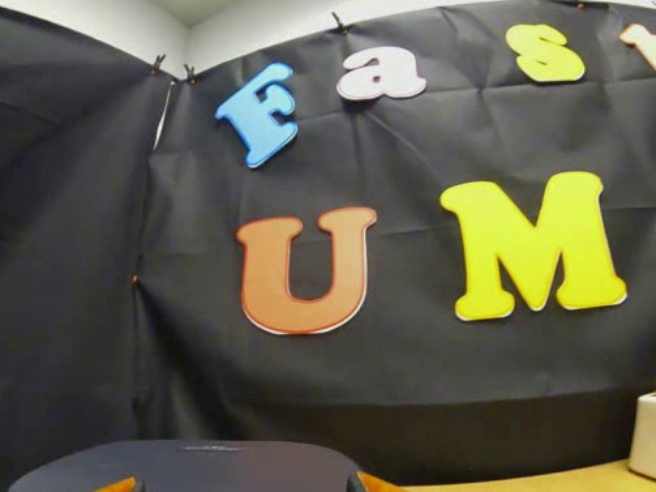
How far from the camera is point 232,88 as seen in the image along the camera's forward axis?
1.11 metres

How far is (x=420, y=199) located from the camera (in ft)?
2.65

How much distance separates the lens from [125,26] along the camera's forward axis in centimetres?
141.8

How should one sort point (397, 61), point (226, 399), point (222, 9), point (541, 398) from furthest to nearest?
point (222, 9) > point (397, 61) > point (226, 399) > point (541, 398)

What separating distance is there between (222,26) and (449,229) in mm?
1565

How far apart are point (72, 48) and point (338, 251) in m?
0.95

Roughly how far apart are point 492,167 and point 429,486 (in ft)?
2.22

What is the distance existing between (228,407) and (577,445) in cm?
69.4

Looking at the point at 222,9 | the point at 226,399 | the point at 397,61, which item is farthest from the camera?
the point at 222,9

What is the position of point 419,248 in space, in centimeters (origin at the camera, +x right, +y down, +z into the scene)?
(17.5, 0.2, 77.9)

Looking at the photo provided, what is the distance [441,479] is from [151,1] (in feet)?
7.62

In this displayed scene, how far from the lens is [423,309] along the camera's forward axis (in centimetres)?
73.5

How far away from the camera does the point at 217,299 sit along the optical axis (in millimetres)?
847

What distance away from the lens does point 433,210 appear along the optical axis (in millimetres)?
789

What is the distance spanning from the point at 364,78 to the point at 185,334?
31.74 inches

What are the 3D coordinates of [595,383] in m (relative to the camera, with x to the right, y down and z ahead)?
(0.486, 0.240, 0.581)

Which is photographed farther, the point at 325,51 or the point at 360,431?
the point at 325,51

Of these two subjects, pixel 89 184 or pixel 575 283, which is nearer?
pixel 575 283

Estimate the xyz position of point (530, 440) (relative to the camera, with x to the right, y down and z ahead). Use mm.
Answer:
(377, 362, 594)

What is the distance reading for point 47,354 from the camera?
0.71 metres

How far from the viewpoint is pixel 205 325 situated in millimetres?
824

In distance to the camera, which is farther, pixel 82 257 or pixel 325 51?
pixel 325 51

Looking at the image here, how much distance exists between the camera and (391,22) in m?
0.98
